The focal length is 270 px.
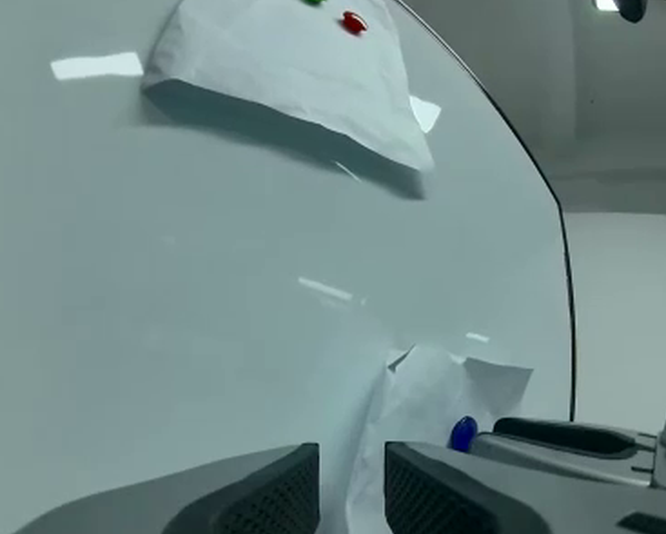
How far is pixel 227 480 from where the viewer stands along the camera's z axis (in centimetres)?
6.7

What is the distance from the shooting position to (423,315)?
0.178 m

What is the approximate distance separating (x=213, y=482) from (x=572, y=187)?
2430 millimetres

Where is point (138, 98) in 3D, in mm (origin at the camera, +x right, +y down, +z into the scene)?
(-99, -89, 118)

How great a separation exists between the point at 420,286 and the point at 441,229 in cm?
6.3

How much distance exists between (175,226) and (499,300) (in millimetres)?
275

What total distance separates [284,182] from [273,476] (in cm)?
13.7

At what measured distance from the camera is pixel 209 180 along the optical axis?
127mm

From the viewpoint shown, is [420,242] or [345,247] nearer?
[345,247]

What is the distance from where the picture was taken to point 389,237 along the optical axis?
0.181 meters

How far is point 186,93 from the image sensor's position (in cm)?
13.2

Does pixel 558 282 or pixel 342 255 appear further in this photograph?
pixel 558 282

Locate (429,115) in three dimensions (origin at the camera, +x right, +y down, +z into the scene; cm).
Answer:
(9.9, -16.4, 26.9)

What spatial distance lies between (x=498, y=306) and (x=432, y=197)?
125mm

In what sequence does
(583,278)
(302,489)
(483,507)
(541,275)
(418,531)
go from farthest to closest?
(583,278) > (541,275) > (302,489) > (418,531) > (483,507)

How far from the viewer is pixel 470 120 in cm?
33.8

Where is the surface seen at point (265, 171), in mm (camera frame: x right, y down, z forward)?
(-36, -52, 145)

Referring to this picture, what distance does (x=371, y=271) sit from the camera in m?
0.164

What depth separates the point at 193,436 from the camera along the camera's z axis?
0.090m

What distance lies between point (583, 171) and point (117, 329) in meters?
2.644

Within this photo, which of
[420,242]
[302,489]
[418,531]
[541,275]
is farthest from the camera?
[541,275]

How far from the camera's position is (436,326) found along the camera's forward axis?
18.2 cm

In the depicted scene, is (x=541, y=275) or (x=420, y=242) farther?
(x=541, y=275)
